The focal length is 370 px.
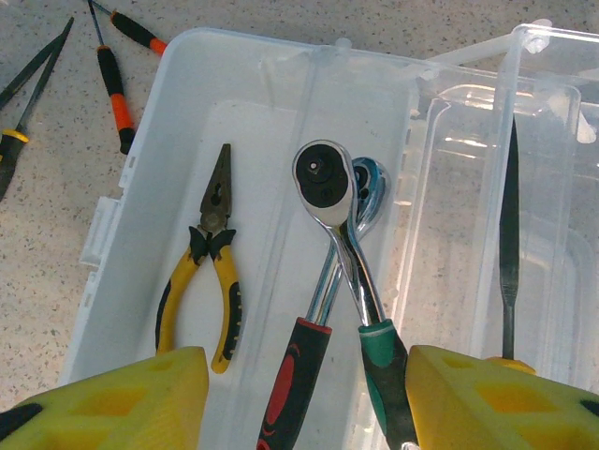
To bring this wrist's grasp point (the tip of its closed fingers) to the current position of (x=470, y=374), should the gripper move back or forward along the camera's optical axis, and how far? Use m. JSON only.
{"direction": "back", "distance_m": 0.021}

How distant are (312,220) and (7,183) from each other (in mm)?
244

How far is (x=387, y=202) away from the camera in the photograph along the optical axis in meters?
0.199

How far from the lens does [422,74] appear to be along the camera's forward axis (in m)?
0.190

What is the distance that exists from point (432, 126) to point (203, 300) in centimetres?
18.8

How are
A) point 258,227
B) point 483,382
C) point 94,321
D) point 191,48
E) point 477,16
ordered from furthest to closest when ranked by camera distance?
1. point 477,16
2. point 258,227
3. point 191,48
4. point 94,321
5. point 483,382

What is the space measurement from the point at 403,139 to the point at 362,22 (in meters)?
0.151

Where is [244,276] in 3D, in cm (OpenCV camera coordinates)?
(-4.0, 3.4, 26.2)

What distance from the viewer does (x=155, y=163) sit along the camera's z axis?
227 mm

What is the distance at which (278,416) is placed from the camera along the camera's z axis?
162 millimetres

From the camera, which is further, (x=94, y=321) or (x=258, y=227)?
(x=258, y=227)

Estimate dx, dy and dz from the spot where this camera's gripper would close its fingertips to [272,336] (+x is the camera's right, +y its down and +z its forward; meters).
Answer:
(-0.021, 0.040, 0.160)

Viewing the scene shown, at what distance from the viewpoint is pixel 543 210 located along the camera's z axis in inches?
10.28

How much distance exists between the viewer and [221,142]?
282mm

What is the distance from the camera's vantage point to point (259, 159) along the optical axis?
10.95 inches

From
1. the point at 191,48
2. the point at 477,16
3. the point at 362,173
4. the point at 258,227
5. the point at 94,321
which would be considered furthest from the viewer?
the point at 477,16

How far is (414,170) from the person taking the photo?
205mm

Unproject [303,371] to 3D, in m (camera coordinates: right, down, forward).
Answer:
(0.001, 0.065, 0.166)

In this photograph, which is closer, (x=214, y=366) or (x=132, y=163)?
(x=132, y=163)

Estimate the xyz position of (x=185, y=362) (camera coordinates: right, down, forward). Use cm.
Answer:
(-2.5, 2.9, 8.0)

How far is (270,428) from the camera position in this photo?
0.161 m

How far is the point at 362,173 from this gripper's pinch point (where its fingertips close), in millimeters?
107

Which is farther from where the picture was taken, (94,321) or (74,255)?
(74,255)

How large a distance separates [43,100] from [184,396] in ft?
1.071

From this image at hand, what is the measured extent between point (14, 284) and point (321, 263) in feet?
0.762

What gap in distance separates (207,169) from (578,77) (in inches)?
9.00

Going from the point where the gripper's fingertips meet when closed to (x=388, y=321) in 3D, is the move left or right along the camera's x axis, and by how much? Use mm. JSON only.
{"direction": "right", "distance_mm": 39}
